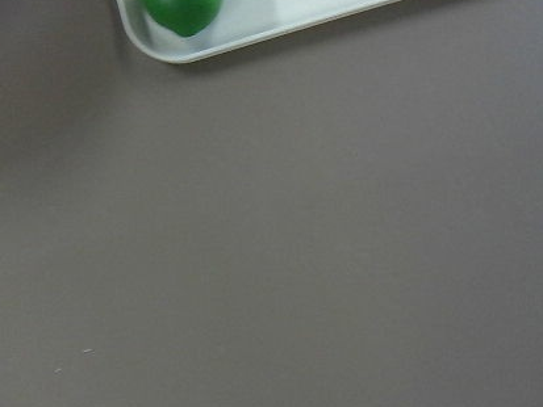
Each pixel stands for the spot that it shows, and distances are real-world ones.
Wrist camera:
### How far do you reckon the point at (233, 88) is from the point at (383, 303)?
Around 0.163 m.

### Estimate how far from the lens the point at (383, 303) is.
Around 0.363 m.

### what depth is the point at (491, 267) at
Around 0.359 m.

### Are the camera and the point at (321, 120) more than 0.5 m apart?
No.

